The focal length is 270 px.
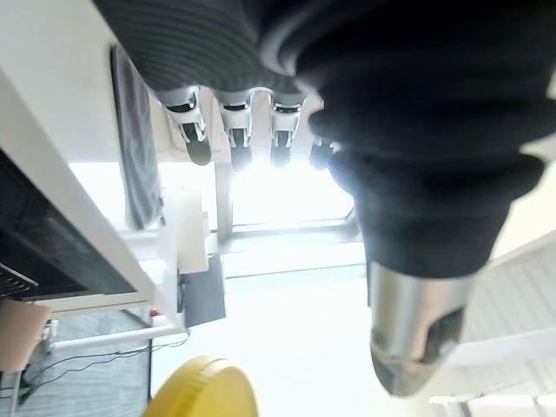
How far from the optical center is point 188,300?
1.020 metres

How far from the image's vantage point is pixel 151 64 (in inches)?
3.05

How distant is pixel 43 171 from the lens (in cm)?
18.8

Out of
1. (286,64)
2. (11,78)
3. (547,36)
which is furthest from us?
(11,78)

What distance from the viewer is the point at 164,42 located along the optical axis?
68 mm

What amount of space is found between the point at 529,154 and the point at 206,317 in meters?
1.118

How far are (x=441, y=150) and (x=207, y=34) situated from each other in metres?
0.058

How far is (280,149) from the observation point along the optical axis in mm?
175

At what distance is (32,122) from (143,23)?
15.7 centimetres

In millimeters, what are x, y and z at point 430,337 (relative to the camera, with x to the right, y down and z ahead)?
(34, 26, 62)

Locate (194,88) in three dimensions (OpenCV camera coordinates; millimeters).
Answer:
(-32, -50, 99)

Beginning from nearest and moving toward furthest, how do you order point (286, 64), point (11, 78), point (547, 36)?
point (547, 36) < point (286, 64) < point (11, 78)

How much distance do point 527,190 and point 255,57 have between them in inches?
2.64

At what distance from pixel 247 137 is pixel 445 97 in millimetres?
144

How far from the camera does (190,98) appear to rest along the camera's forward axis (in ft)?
0.359

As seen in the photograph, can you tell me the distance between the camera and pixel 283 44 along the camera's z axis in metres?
0.055

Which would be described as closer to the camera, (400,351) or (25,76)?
(400,351)

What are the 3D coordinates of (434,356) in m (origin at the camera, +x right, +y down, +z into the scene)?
(0.037, 0.032, 0.064)

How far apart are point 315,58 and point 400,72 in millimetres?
17

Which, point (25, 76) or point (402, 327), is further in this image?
point (25, 76)

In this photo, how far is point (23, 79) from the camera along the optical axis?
15.4 cm

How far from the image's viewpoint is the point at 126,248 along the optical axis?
1.060 ft

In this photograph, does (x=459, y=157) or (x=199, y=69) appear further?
(x=199, y=69)
